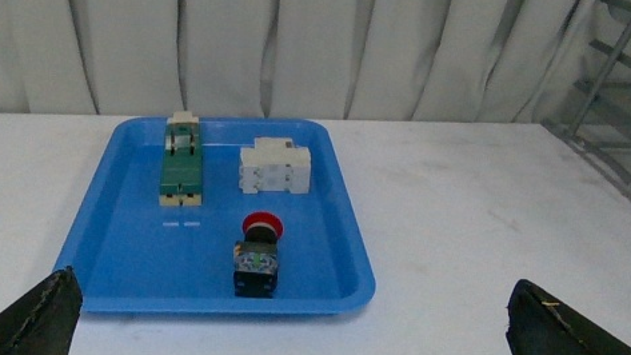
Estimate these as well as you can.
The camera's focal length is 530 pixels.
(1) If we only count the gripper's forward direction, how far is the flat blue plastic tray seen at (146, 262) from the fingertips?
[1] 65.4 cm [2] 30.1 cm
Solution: 2
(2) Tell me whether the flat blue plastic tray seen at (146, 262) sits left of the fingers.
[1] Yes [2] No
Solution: 1
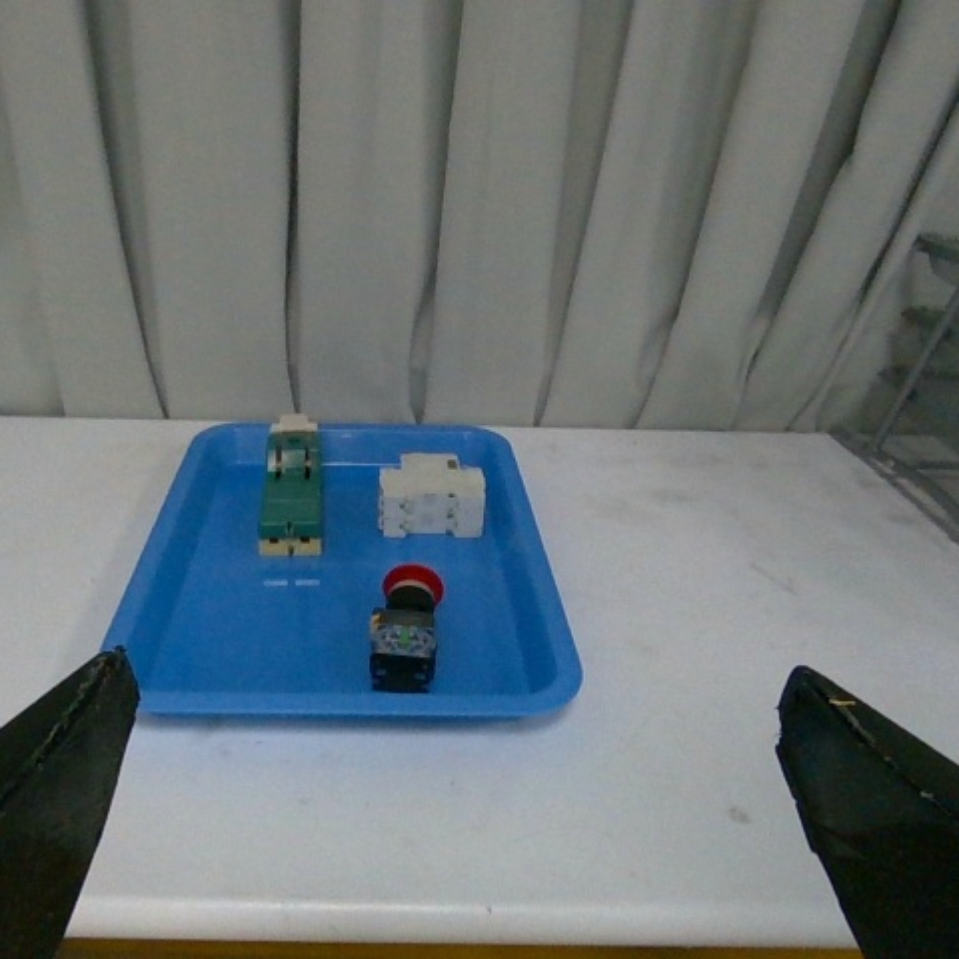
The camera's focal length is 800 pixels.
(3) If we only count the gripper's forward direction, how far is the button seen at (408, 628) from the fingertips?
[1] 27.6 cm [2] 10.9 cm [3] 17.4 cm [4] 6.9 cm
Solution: 1
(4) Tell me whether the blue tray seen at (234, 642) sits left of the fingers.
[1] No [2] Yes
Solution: 2
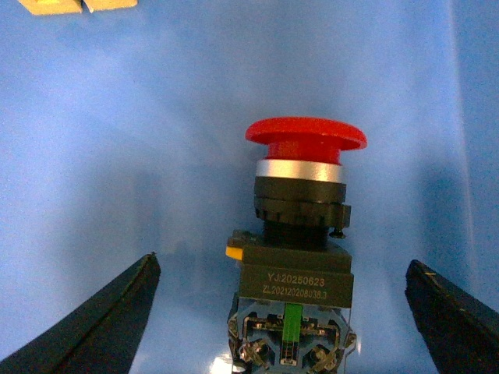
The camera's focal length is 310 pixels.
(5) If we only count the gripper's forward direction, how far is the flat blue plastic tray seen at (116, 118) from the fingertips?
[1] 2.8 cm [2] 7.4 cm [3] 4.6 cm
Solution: 3
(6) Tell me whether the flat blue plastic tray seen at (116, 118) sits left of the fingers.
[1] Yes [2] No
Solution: 1
